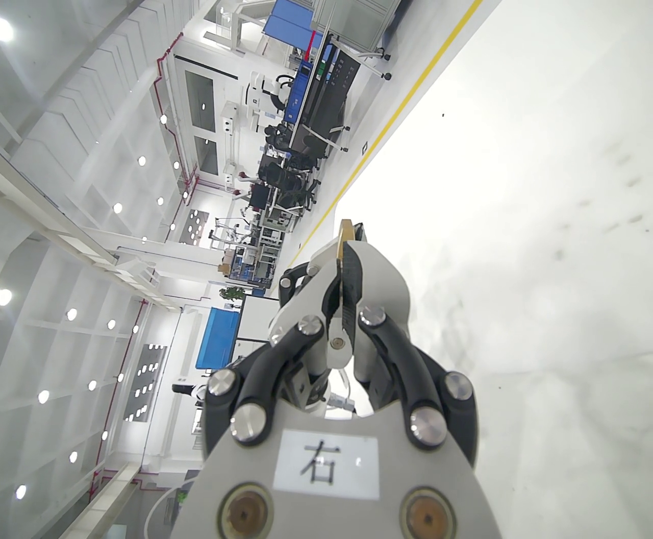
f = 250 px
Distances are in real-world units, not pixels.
The segment joining the spot at pixel 528,351 and the spot at pixel 487,248 has a length of 10 centimeters.
The range from the camera to the spot at pixel 528,351 is 19 centimeters.
The distance between the lens and the spot at pixel 195,72 is 512 centimeters.
In the depth comparison of the spot at pixel 487,248 and the spot at pixel 164,212, the closer one is the spot at pixel 487,248.
Behind the spot at pixel 400,23, at a greater camera distance, sits the spot at pixel 185,412, by 267 centimeters.
From the viewpoint of this photo, the spot at pixel 378,112 is 254 centimeters away.
